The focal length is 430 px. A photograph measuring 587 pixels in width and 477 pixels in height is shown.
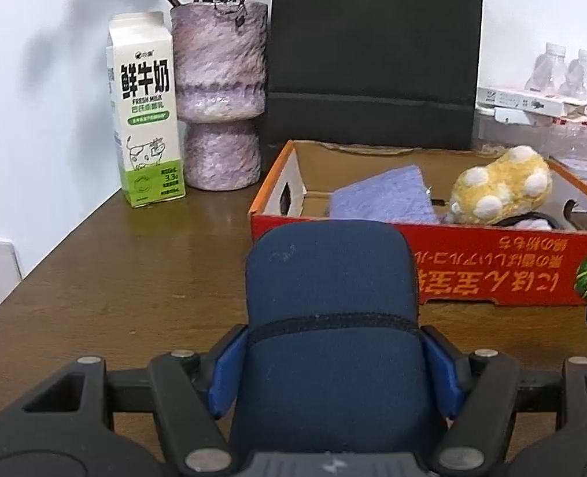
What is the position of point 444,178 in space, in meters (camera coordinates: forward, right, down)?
(0.494, 0.181, -0.072)

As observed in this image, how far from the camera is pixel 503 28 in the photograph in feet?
1.730

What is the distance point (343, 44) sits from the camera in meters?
0.466

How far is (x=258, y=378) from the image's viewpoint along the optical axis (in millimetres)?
125

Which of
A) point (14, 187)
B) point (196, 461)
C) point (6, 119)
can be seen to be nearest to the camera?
point (196, 461)

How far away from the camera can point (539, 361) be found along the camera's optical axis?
0.255 meters

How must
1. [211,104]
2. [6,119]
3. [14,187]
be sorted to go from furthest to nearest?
[14,187] > [6,119] > [211,104]

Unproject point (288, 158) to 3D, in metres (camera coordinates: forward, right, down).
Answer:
(0.454, -0.006, -0.085)

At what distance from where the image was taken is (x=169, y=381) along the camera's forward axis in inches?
3.55

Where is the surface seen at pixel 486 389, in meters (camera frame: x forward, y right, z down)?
(0.081, 0.040, 0.033)

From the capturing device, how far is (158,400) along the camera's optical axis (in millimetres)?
82

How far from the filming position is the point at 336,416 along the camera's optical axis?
11.1cm

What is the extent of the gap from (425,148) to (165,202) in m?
0.329

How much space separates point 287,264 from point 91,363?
83 millimetres

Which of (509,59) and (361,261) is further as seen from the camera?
(509,59)

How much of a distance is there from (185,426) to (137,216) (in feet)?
1.466

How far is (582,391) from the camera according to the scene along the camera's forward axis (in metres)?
0.072

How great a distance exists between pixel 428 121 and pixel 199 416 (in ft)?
1.583

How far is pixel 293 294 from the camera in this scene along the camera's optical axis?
0.146 m

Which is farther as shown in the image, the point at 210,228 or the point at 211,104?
the point at 211,104

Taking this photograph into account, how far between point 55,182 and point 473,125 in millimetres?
689

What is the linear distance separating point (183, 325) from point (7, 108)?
0.631m

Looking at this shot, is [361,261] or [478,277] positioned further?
[478,277]
